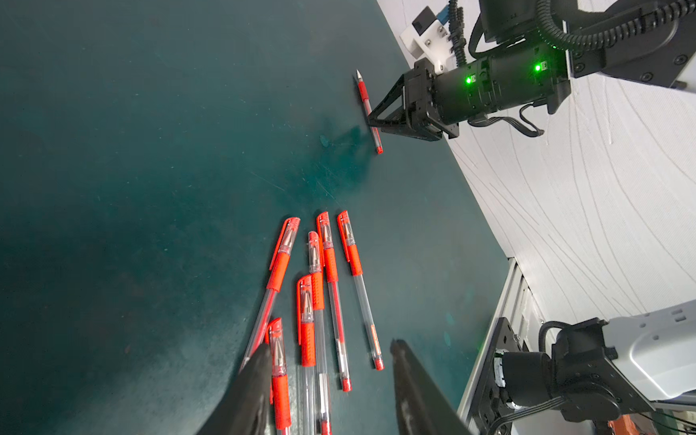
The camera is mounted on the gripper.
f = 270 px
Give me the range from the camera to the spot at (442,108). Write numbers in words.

Thirteen inches

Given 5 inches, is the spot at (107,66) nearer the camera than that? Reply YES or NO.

NO

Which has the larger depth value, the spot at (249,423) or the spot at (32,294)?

The spot at (32,294)

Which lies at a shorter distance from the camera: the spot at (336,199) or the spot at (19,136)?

The spot at (19,136)

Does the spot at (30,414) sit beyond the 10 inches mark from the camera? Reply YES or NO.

NO

